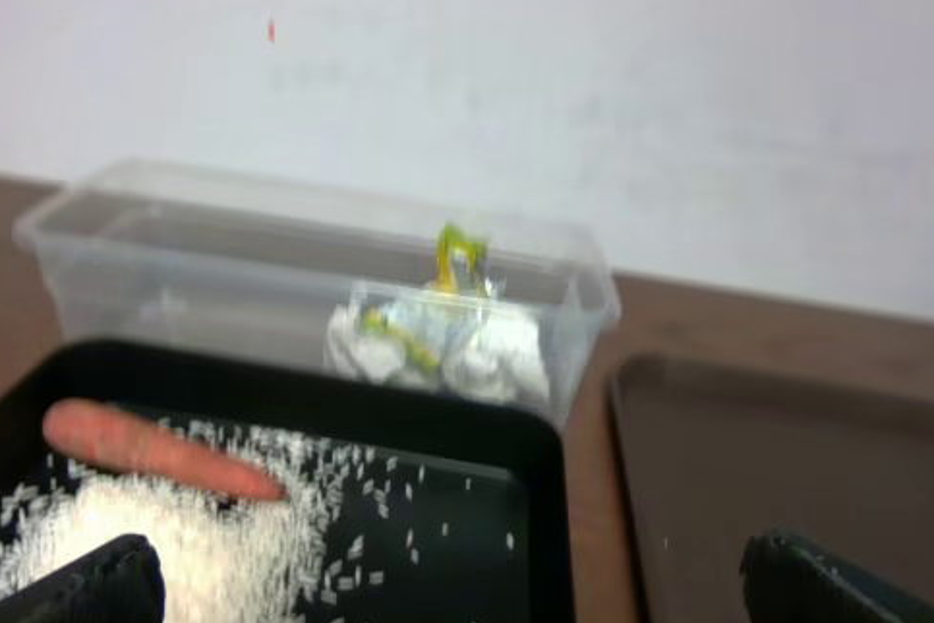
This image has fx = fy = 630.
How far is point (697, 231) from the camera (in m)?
0.592
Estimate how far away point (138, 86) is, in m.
0.560
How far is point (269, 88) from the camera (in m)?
0.552
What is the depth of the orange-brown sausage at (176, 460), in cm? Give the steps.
Physical size ≈ 12.7 cm
Edges: (44, 416), (283, 496)
Size in pixels = √((283 − 44)² + (496 − 416)²) = 252 px
Depth = focal length × physical size / size in pixels = 630 × 12.7 / 252 = 31.8 cm
